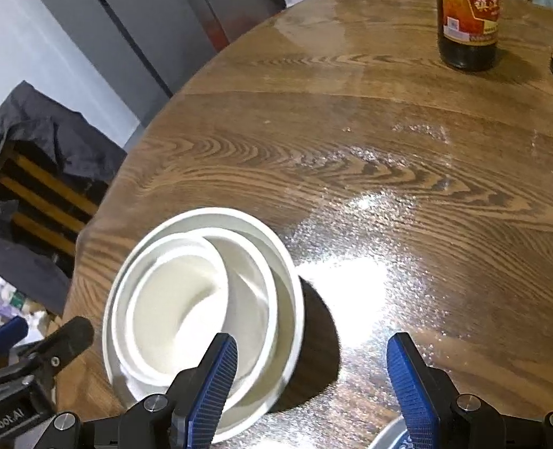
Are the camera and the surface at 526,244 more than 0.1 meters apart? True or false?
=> true
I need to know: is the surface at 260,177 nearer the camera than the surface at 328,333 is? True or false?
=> false
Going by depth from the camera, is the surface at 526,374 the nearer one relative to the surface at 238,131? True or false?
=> true
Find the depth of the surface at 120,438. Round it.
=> Close to 0.06 meters.
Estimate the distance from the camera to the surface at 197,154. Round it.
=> The camera is 0.32 meters from the surface at 197,154.
